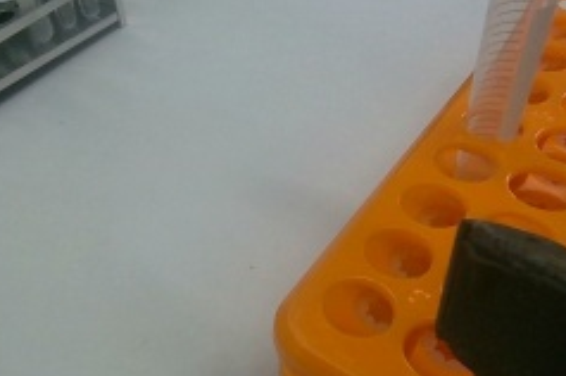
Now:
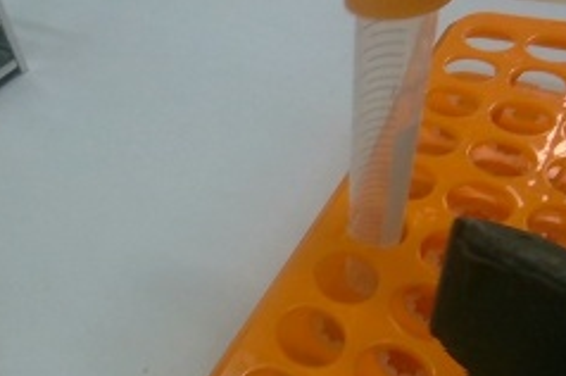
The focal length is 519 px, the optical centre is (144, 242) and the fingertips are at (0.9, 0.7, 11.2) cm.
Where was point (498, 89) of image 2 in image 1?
out of view
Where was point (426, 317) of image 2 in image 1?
[545, 195]
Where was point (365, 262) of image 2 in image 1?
[483, 152]
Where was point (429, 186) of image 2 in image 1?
[544, 96]
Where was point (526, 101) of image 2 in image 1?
out of view
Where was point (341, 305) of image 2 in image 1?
[462, 182]
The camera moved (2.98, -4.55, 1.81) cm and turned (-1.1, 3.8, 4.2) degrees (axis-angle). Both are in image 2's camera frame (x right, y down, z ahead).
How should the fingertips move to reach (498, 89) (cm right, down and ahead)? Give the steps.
In image 1: out of view, so can't triangulate
Depth by eye ≈ 18.7 cm
Right of the camera ≈ 12.9 cm
Down from the camera ≈ -5.6 cm
From the fingertips = (right, down, depth) − fingertips = (12.9, -5.6, 18.7) − (0.9, 0.7, 11.2) = (12.0, -6.3, 7.5) cm
Between the fingers? no
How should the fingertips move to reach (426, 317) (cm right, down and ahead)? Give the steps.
In image 1: (545, 195)
Lens distortion: small
With the camera's turn undone = (545, 195) rotated by (1.1, -3.8, -4.2) degrees = (489, 161)
Disparity in y = 161 − 317 = -156 px
Pixels from centre = 161 − 242 = -81 px
Depth = (focal length × move down − pixels from centre × move ahead) / disparity = (519 × (-4.55) − (-81) × 1.81) / (-156) = (-2361.45 − (-146.61)) / (-156) = -2214.84 / (-156) = 14.2 cm
Right of the camera = (x − centre x) × depth / focal length = (426 − 144) × 14.2 / 519 = 7.7 cm
Down from the camera = (y − centre y) × depth / focal length = (317 − 242) × 14.2 / 519 = 2.1 cm
From the fingertips = (right, down, depth) − fingertips = (7.7, 2.1, 14.2) − (0.9, 0.7, 11.2) = (6.8, 1.4, 3.0) cm
Between the fingers? no
